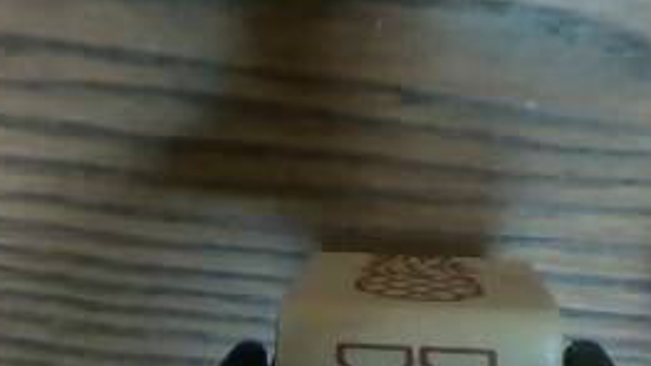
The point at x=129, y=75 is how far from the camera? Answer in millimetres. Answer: 121 mm
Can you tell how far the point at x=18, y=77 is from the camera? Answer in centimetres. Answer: 12 cm
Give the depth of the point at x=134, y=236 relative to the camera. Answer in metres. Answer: 0.13 m
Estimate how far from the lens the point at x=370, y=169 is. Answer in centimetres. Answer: 12 cm
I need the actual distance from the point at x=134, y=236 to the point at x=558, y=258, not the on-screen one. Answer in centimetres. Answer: 7 cm
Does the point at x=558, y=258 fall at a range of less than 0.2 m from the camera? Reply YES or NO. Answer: YES
